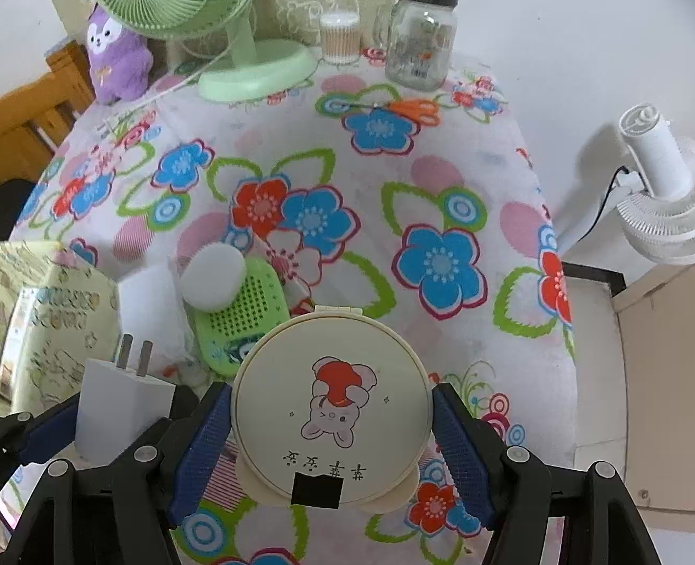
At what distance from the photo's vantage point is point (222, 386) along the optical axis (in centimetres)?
10.5

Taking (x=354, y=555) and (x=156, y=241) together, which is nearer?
(x=354, y=555)

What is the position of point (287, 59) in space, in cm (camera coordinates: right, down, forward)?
(-7.8, -31.3, 37.2)

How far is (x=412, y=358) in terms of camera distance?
11.5 cm

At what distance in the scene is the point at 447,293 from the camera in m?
0.249

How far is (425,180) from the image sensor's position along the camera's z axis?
11.72 inches

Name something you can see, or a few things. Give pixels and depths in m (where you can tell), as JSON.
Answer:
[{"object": "glass mug jar", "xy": [420, 32]}, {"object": "white floor fan", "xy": [674, 191]}, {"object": "cotton-swab jar", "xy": [339, 37], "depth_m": 0.360}, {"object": "purple plush", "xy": [118, 56]}, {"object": "green desk fan", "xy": [208, 6]}, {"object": "wooden chair", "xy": [7, 138]}]

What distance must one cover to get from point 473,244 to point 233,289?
7.89 inches

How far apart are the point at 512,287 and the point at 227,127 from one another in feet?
1.137

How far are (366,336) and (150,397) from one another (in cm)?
9.0

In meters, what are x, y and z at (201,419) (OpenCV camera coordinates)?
(-0.044, 0.041, 0.085)

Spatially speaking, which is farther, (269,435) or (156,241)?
(156,241)

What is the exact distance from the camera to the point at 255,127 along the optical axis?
335mm

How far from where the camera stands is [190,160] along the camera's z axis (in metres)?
0.312

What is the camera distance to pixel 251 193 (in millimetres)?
292

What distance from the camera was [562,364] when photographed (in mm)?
223

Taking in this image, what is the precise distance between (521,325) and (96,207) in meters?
0.461

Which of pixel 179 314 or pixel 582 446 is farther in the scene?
pixel 582 446
